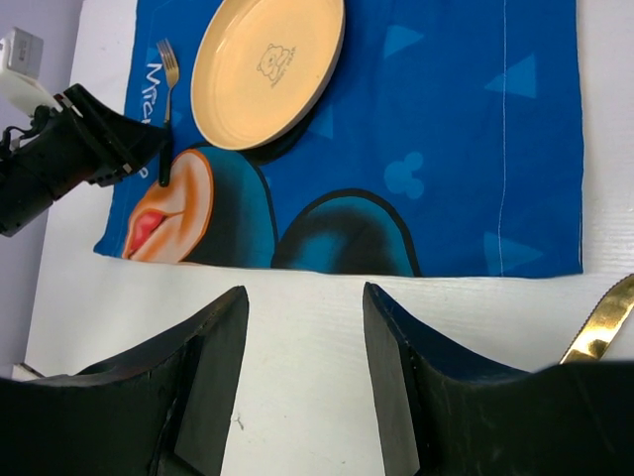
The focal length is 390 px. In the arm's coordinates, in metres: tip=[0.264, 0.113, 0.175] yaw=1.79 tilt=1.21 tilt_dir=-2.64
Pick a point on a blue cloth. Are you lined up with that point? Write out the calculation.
Blue cloth: at (439, 149)
Spot straight below the gripper: (446, 310)
Offset right in the picture ~ 0.009 m
Offset up in the picture ~ 0.113 m
Picture right, in the arm's axes = (cos(yaw), sin(yaw)) = (cos(1.79), sin(1.79)) = (-0.217, 0.976)
Picture up, in the arm's axes = (-sin(yaw), cos(yaw)) = (-0.976, -0.217)
Move = offset right * picture right + offset up * picture up = 0.009 * (-0.217, 0.976) + 0.113 * (-0.976, -0.217) = (-0.112, -0.016) m
New position = tip + move = (0.264, 0.113) + (-0.112, -0.016) = (0.152, 0.097) m
Length of the move = sqrt((-0.112)**2 + (-0.016)**2) = 0.113 m
Lined up (within 0.02 m)? 0.113 >= 0.02, so no
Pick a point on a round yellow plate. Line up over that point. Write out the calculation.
Round yellow plate: at (267, 57)
Spot straight below the gripper: (446, 310)
Offset right in the picture ~ -0.153 m
Offset up in the picture ~ 0.262 m
Picture right, in the arm's axes = (cos(yaw), sin(yaw)) = (cos(1.79), sin(1.79)) = (-0.217, 0.976)
Picture up, in the arm's axes = (-sin(yaw), cos(yaw)) = (-0.976, -0.217)
Move = offset right * picture right + offset up * picture up = -0.153 * (-0.217, 0.976) + 0.262 * (-0.976, -0.217) = (-0.223, -0.206) m
New position = tip + move = (0.264, 0.113) + (-0.223, -0.206) = (0.041, -0.093) m
Length of the move = sqrt((-0.223)**2 + (-0.206)**2) = 0.304 m
Lined up already (within 0.02 m)? 0.304 >= 0.02, so no
